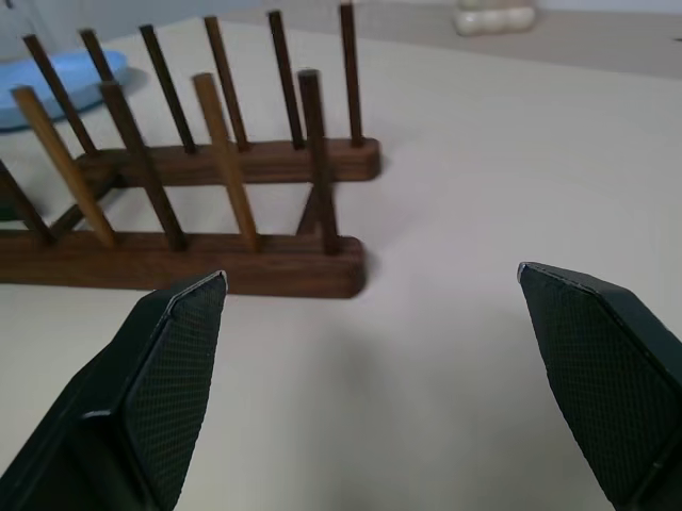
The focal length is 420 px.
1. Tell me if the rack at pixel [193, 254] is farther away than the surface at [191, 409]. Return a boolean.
true
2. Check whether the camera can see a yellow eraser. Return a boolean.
false
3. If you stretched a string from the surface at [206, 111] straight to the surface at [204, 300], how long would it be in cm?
10 centimeters
